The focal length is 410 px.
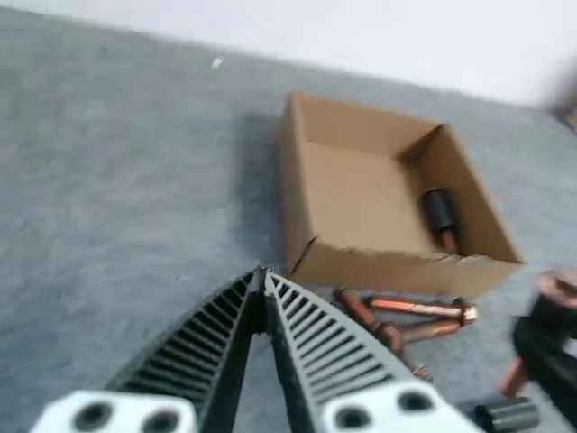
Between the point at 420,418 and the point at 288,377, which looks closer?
the point at 420,418

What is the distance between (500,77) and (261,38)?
323 millimetres

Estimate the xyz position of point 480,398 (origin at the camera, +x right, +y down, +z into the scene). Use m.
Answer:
(0.120, 0.114, 0.256)

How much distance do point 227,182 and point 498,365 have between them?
0.233 m

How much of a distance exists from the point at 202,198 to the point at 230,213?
0.079ft

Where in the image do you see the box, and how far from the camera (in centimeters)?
(361,207), 34.1 centimeters

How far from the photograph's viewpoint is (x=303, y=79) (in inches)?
17.99

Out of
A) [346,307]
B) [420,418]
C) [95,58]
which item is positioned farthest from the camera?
[95,58]

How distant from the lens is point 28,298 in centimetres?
22.6

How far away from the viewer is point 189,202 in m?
0.300

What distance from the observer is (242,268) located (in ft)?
0.899

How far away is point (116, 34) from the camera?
0.419 meters

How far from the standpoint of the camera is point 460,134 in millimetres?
461

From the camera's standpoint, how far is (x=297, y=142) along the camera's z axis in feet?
0.972

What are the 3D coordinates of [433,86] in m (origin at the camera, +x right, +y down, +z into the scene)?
(0.186, -0.168, 0.528)

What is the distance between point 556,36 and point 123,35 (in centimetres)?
51.2

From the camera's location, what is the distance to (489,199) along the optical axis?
0.312m

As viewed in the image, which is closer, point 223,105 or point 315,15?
point 223,105
